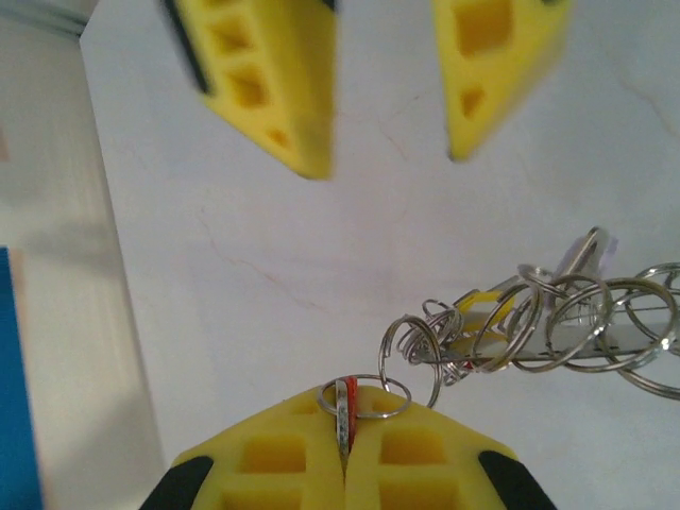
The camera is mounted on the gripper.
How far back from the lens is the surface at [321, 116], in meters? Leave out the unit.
0.126
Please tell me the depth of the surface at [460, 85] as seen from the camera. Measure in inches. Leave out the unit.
3.5
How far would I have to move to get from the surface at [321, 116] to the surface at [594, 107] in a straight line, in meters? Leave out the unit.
0.181
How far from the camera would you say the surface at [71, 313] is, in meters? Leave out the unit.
0.576
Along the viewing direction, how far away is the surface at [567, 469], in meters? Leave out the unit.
0.243
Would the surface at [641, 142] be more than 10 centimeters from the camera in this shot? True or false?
true
